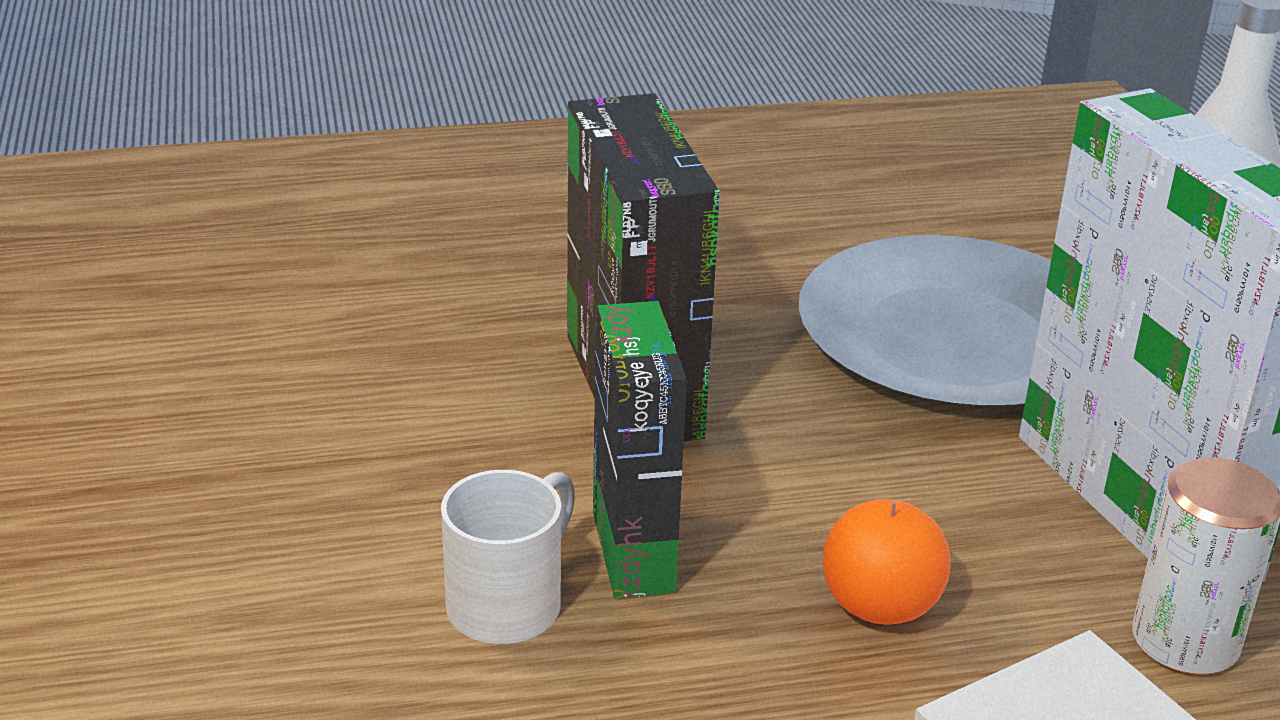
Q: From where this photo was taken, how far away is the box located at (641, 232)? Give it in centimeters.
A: 112.8
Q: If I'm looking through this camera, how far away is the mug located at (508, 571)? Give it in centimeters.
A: 102.3
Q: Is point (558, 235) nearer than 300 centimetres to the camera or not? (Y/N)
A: Y.
